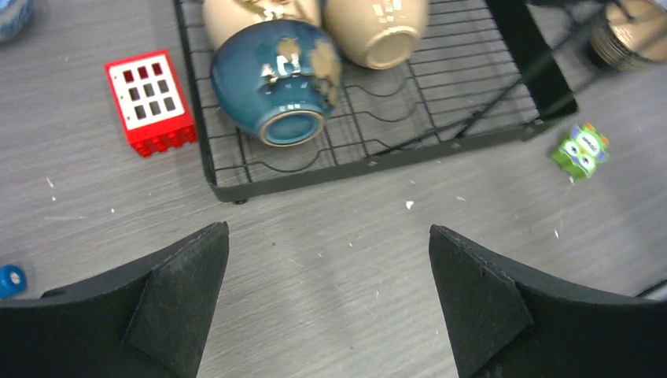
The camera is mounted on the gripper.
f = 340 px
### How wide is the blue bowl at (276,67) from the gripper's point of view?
111 mm

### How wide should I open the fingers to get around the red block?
63 mm

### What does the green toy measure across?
49 mm

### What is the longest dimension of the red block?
101 mm

